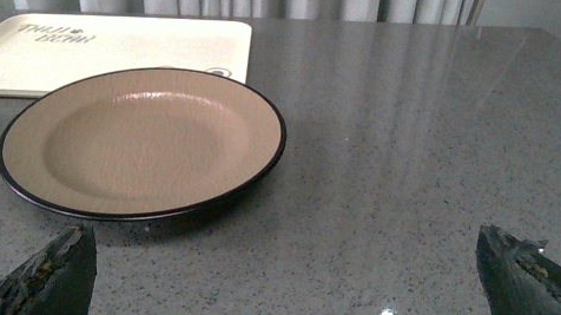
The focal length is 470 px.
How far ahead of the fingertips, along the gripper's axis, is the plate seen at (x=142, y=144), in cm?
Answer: 26.4
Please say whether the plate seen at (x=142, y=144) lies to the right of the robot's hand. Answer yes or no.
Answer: No
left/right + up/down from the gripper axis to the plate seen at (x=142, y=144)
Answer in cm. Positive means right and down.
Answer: [-9.1, 13.8]
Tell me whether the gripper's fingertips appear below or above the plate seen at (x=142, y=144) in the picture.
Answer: Below
